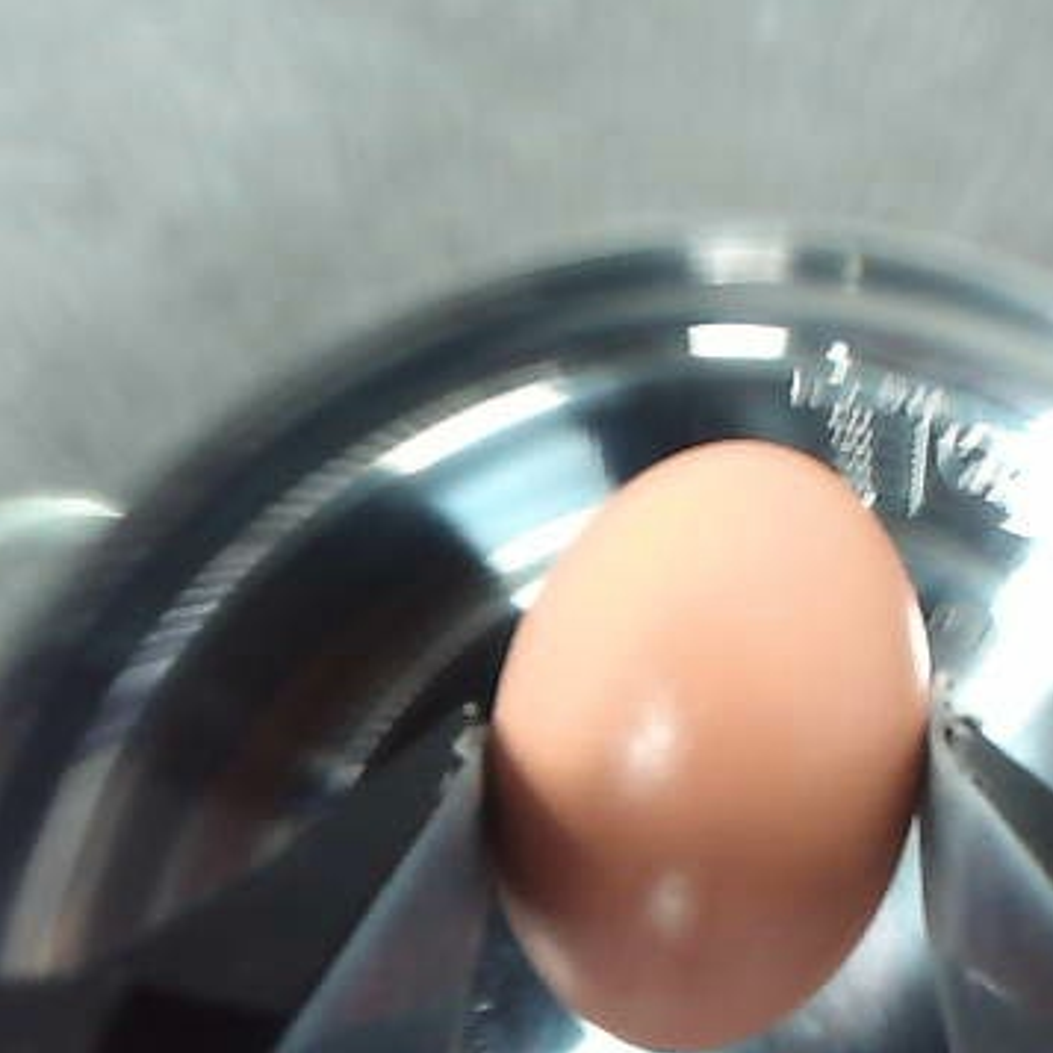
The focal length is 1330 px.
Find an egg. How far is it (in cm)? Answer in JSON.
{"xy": [706, 744], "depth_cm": 11.1}
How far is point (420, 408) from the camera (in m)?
0.231
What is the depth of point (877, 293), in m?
0.216
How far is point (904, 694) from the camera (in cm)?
12.3
